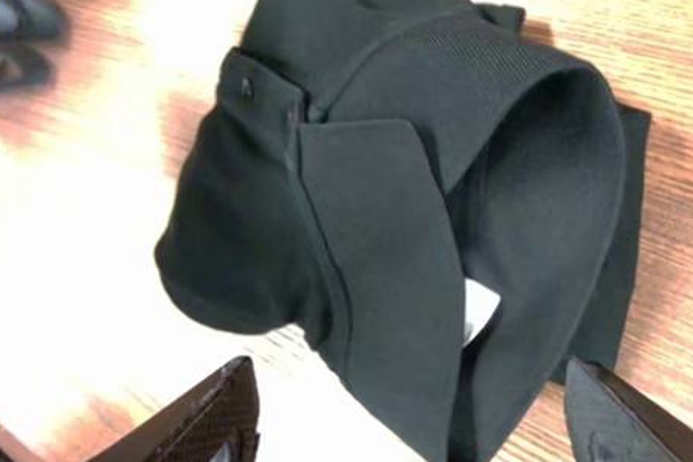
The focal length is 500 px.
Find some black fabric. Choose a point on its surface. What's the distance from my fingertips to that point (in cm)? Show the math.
Where the fingertips would meet: pixel (422, 383), depth ≈ 9.5 cm
Black fabric: pixel (405, 168), depth ≈ 20.8 cm
Forward = object depth - fingertip depth = 20.8 - 9.5 = 11.3 cm
Right of the fingertips ≈ -0.7 cm
Down from the fingertips ≈ -4.7 cm
Distance = √(forward² + right² + down²) = √(11.3² + (-0.7)² + (-4.7)²) = 12.3 cm
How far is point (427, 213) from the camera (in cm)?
20.7
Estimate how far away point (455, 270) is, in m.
0.205
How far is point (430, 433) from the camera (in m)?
0.216
